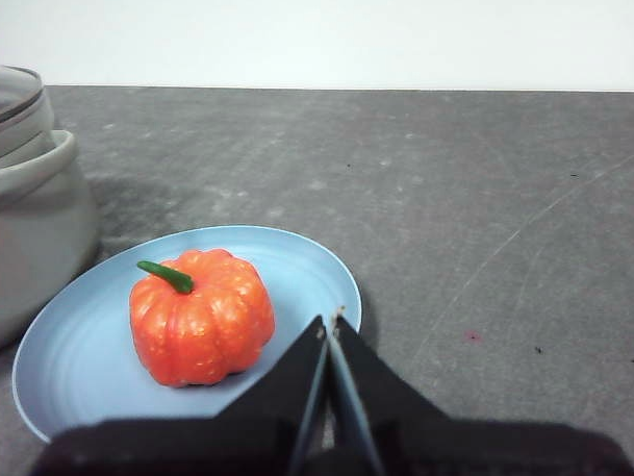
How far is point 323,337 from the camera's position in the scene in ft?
0.365

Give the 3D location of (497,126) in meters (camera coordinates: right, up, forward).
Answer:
(0.221, 0.137, 0.572)

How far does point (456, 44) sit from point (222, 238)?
1.649 ft

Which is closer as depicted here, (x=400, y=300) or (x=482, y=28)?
(x=400, y=300)

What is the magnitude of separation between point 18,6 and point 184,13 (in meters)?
0.323

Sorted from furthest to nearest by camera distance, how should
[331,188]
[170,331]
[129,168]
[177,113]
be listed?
[177,113]
[129,168]
[331,188]
[170,331]

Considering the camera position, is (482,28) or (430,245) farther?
(482,28)

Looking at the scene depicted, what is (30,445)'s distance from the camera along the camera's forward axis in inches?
9.82

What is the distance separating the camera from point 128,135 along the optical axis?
641 millimetres

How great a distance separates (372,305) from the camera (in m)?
0.320

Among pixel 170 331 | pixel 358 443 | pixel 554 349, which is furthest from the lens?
pixel 554 349

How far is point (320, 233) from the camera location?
40.0 centimetres

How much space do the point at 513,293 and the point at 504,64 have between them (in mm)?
483

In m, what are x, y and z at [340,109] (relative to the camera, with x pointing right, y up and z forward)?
(0.034, 0.183, 0.670)

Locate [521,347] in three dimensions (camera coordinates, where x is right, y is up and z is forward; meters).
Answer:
(0.122, -0.065, 0.278)

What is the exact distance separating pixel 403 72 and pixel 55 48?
62.7 centimetres

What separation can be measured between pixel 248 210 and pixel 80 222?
149 mm

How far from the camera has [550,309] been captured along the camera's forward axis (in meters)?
0.302

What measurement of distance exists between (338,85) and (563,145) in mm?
375

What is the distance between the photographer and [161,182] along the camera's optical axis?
50.8cm

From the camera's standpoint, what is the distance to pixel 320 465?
86 mm

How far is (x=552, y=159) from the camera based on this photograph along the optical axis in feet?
1.588

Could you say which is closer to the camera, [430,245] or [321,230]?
[430,245]
